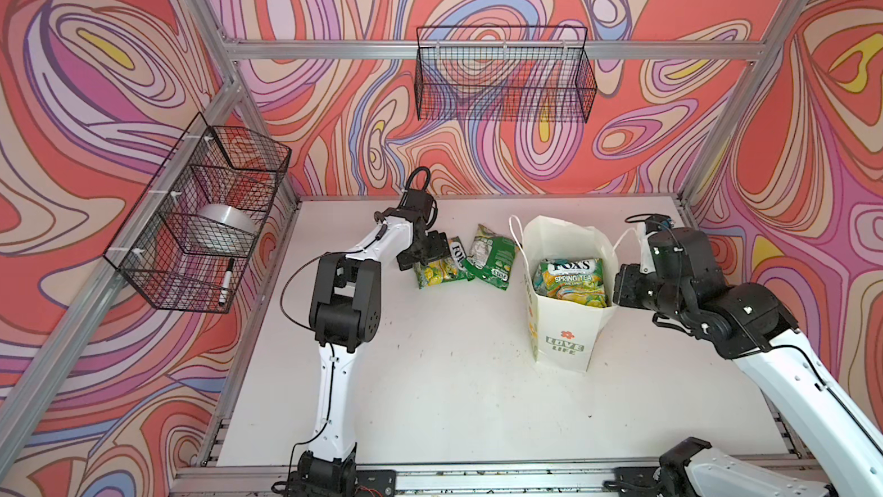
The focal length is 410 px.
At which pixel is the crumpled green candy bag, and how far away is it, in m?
(491, 259), 1.045 m
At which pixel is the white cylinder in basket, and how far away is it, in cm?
(218, 221), 69.9 cm
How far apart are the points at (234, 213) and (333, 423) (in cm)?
41.1
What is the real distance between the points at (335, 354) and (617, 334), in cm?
63.3
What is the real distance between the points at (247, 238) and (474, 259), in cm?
51.7
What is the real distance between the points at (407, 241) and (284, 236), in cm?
59.1
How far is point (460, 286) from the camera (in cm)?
103.6
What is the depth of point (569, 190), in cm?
128.1
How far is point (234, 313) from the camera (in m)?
0.978
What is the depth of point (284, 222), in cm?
123.2
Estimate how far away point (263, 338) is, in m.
0.945
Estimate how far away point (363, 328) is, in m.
0.605
